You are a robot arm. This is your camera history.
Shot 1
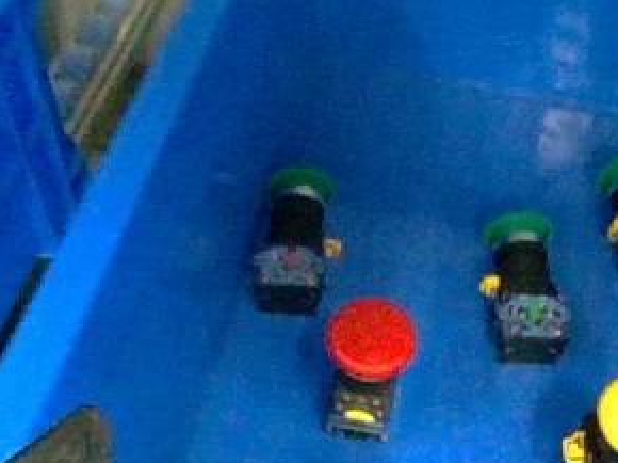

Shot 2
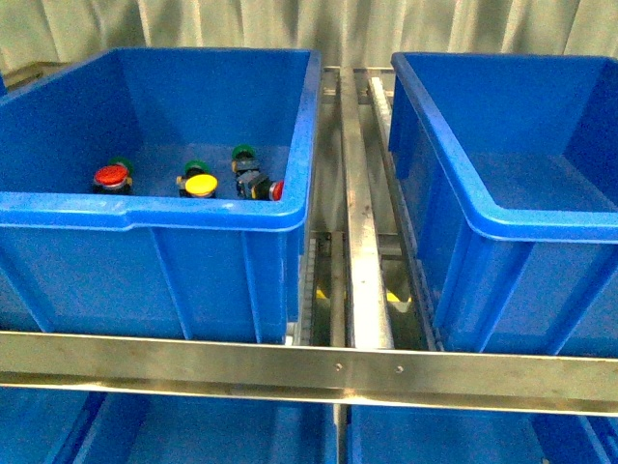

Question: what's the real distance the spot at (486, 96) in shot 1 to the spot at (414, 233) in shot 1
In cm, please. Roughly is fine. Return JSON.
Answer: {"result_cm": 13}

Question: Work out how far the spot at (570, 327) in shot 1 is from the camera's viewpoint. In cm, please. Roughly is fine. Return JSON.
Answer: {"result_cm": 44}

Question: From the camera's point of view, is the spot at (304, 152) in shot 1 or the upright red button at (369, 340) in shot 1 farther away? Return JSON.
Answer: {"result": "spot at (304, 152) in shot 1"}

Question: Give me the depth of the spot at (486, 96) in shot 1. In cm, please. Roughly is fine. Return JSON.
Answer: {"result_cm": 56}

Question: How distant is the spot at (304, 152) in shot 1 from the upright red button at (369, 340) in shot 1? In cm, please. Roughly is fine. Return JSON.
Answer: {"result_cm": 19}

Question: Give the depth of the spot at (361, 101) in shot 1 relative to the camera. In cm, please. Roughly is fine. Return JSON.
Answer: {"result_cm": 55}

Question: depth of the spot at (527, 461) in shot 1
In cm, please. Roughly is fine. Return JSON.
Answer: {"result_cm": 40}

